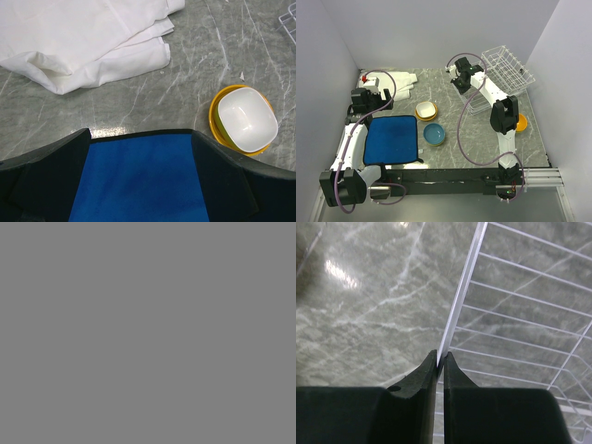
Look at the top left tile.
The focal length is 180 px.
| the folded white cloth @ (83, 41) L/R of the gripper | left |
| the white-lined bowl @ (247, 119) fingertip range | 27.5 cm |
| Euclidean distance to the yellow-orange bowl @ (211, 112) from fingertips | 19.9 cm |
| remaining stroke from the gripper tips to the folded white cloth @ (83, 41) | 23.4 cm |
